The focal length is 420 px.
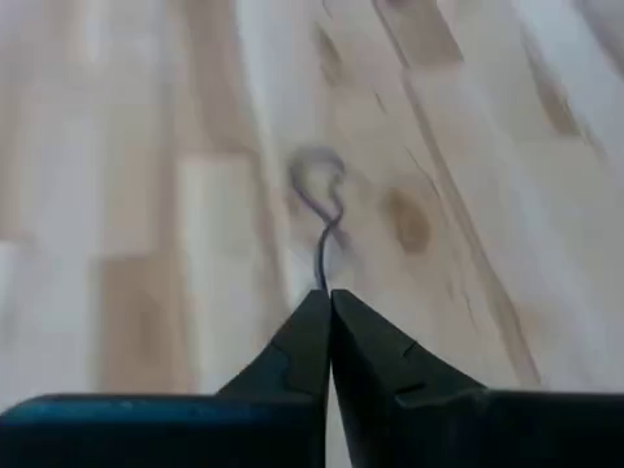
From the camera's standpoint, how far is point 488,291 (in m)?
0.194

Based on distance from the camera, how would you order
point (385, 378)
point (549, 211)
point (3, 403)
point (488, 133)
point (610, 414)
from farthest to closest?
1. point (488, 133)
2. point (549, 211)
3. point (3, 403)
4. point (385, 378)
5. point (610, 414)

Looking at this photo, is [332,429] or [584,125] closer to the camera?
[332,429]

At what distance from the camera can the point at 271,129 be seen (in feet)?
0.758

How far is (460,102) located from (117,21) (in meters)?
0.221

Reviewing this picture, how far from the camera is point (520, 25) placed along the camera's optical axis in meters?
0.274

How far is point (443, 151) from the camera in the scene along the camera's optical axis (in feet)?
0.749

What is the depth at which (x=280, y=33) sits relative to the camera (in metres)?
0.265

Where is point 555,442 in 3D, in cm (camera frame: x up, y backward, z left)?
(-1.8, -3.7, -2.1)

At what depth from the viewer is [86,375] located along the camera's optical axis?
171 millimetres

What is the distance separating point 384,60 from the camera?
0.842ft

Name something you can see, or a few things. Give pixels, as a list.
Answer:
- thin dark rubber band (323, 241)

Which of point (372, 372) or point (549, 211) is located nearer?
point (372, 372)

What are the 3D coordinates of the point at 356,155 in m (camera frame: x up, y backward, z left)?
(0.042, -0.225, -0.024)

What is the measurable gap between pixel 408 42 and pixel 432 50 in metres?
0.015

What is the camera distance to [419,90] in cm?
24.7

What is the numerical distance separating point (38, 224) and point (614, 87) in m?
0.326

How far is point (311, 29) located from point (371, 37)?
1.50 inches
